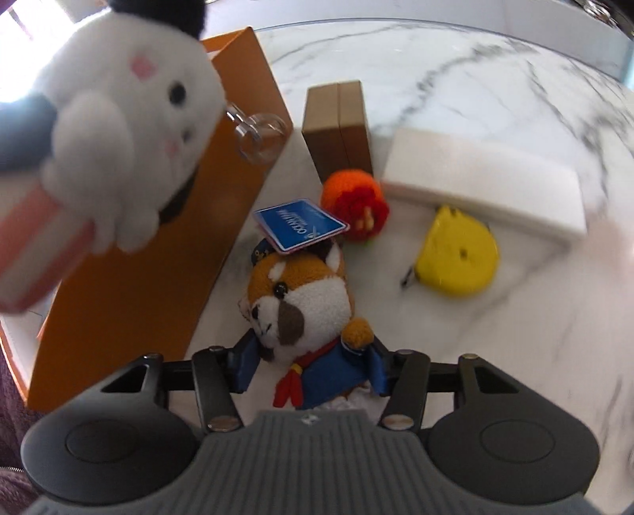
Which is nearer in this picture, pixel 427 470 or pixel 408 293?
pixel 427 470

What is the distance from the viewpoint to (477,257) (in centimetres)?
15.9

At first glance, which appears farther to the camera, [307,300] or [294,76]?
[294,76]

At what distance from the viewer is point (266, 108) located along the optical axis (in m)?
0.23

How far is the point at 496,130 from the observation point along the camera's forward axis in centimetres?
21.5

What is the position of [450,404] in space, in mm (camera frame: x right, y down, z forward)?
(82, 81, 148)

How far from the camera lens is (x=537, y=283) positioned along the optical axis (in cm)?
15.9

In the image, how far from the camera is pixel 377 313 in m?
0.18

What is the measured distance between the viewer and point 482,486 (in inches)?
1.36

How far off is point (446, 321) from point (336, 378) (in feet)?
0.30

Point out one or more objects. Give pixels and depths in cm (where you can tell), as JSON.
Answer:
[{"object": "knitted orange ball", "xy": [354, 202], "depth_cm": 17.7}, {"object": "brown carton", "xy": [340, 123], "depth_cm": 17.9}, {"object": "glass cup", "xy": [261, 136]}, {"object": "yellow tape measure", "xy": [457, 255], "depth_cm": 16.3}, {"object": "fox plush", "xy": [300, 305], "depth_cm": 11.6}, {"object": "white foam block", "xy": [483, 185], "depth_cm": 16.7}]

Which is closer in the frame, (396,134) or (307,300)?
(307,300)

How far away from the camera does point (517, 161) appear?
166 mm

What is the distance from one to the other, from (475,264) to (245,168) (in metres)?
0.18

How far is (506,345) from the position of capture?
5.98 inches

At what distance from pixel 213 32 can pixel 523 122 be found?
7.126ft

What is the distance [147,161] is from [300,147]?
8.42 inches

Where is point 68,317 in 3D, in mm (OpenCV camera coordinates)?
(-128, 26, 116)
